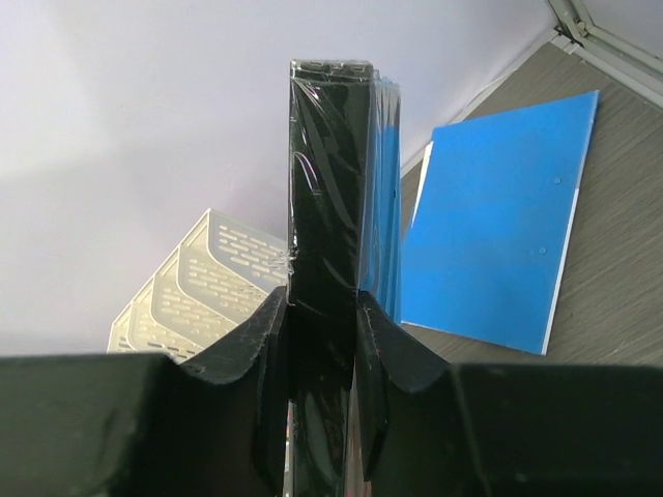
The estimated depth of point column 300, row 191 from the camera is 11.7 cm.
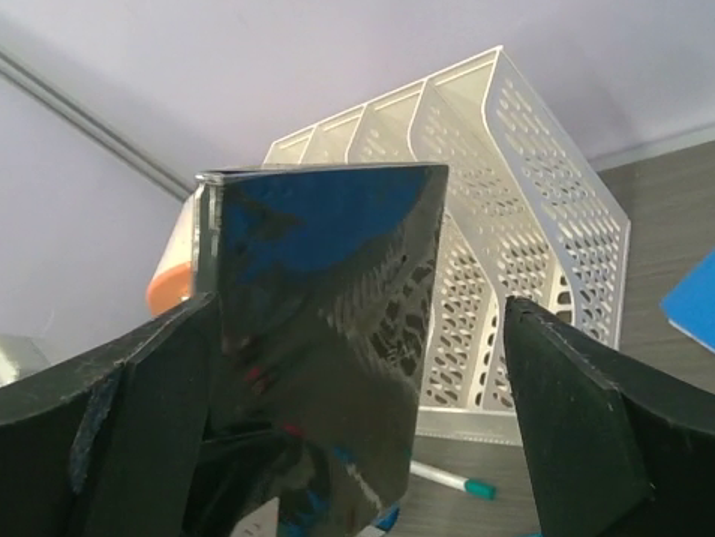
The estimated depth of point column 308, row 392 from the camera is 37.9 cm.
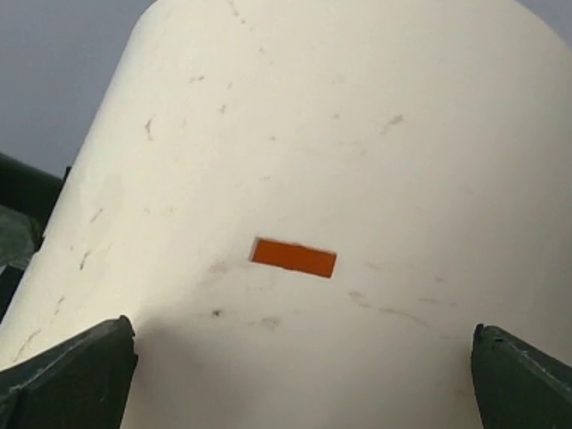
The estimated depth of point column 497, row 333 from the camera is 13.3 cm.
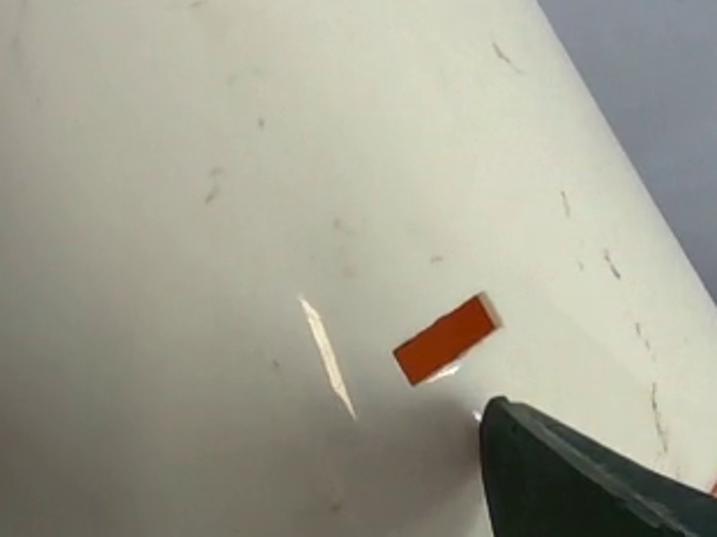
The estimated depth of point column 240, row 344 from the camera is 14.5 cm.
